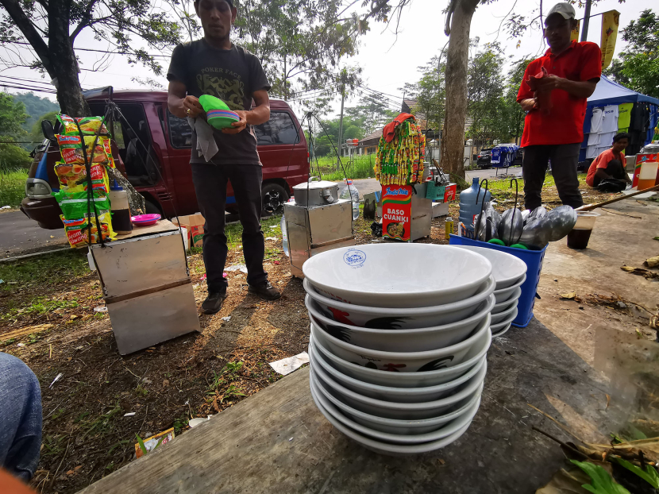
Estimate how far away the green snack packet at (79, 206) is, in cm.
164.9
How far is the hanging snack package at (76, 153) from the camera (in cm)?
166.1
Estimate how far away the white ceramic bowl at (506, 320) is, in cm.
106.5
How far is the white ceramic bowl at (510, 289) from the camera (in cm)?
104.6
